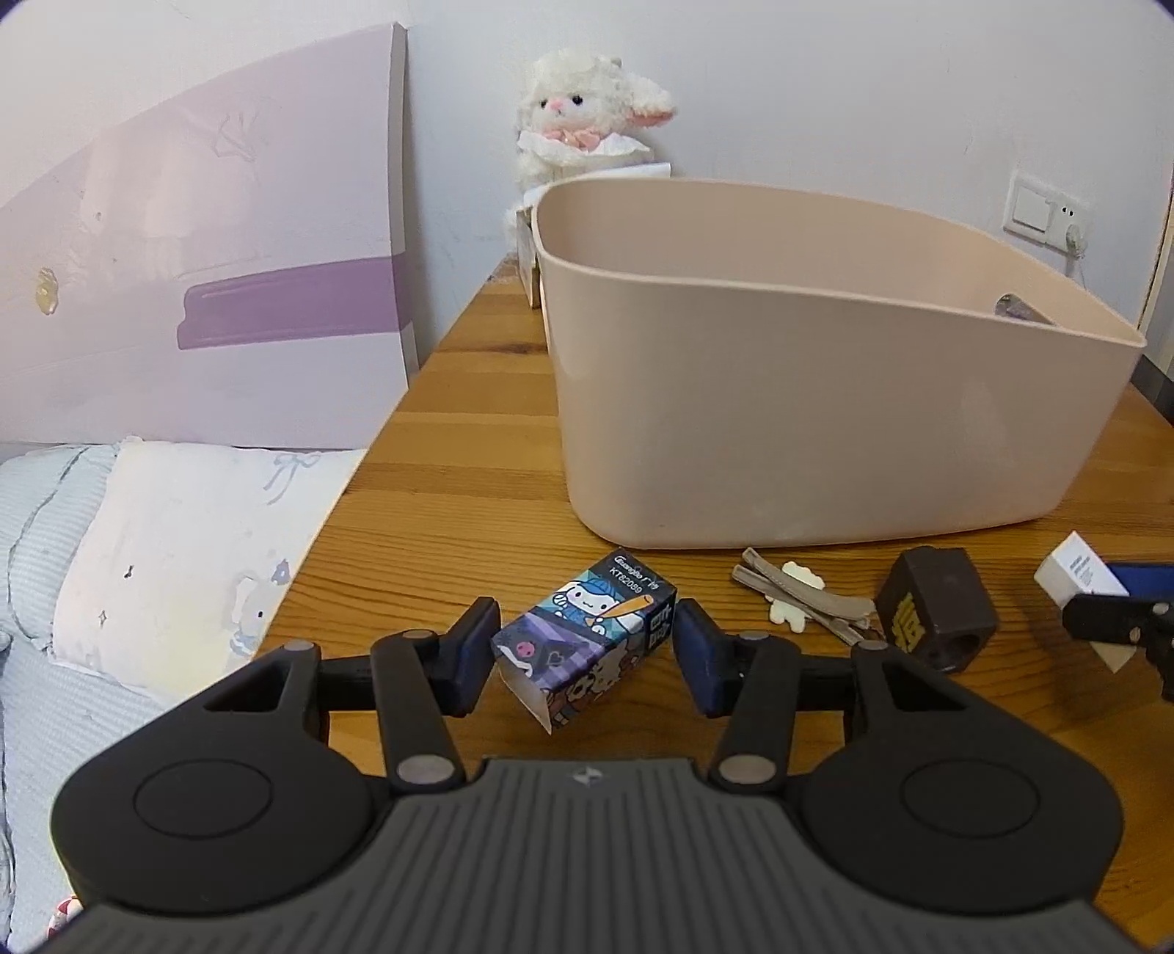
Looking at the lilac headboard at [197, 279] and the big beige tub at [776, 365], the one further back is the lilac headboard.
At full length, the small colourful box at [569, 647] measures close to 2.0 inches.
The distance between the lens and the small colourful box at [569, 647] is 5.2 inches.
